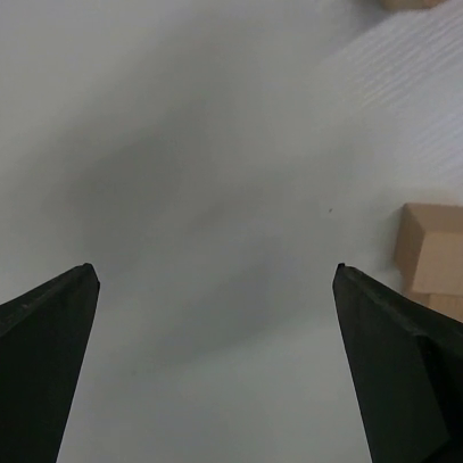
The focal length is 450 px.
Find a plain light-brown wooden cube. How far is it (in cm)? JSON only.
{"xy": [445, 246], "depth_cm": 17.7}
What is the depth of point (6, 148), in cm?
20.8
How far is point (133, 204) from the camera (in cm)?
21.3
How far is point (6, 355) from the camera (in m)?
0.091
